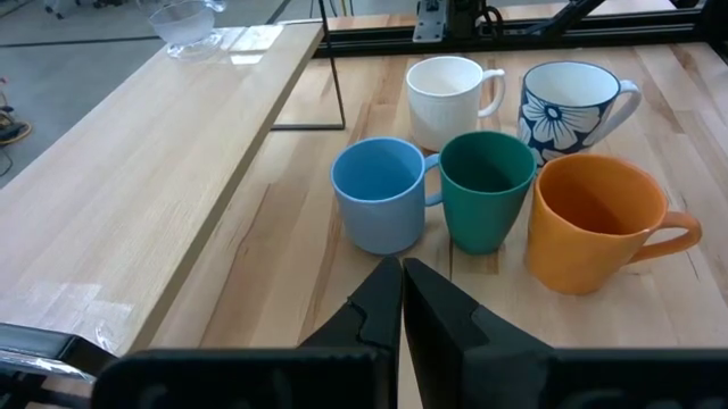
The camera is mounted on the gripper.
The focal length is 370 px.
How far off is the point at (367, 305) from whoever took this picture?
Approx. 0.074 meters
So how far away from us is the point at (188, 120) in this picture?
Approx. 0.347 meters
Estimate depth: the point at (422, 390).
Approx. 0.082 meters
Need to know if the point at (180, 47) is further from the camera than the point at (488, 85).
No
